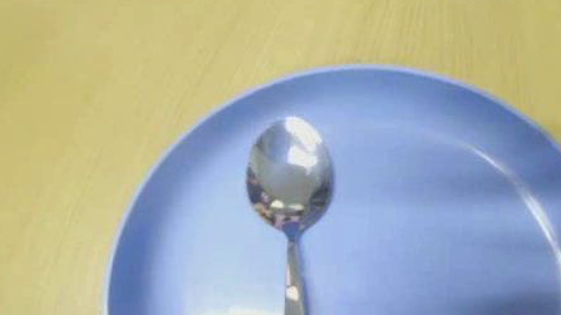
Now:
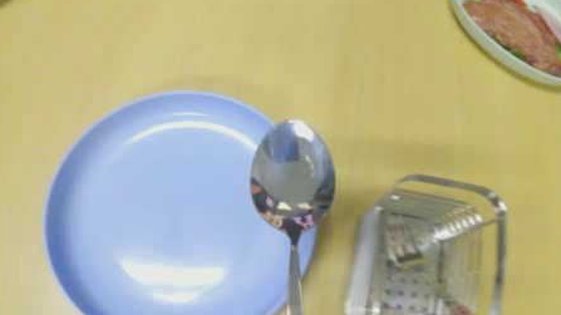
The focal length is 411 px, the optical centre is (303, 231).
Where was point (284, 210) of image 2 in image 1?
moved
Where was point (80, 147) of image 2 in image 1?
[190, 145]
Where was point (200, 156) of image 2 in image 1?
[417, 179]
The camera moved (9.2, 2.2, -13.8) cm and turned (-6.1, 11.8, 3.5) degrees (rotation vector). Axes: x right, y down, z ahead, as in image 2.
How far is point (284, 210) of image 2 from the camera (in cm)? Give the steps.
Same point in image 1: it moved, so can't triangulate
Estimated depth ≈ 19.7 cm
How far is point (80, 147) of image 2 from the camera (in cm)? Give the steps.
Same point in image 1: (190, 145)
Lens distortion: too large to triangulate
Estimated depth ≈ 28.3 cm
